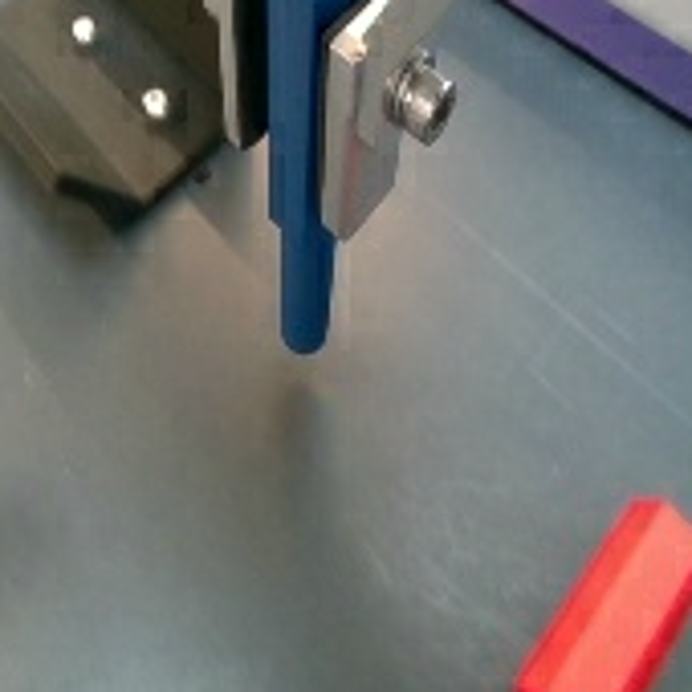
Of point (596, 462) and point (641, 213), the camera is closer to point (596, 462).
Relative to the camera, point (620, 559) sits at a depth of 17.7 centimeters.
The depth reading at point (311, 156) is 14.1 centimeters.
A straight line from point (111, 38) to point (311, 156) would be 17.0 centimeters long.
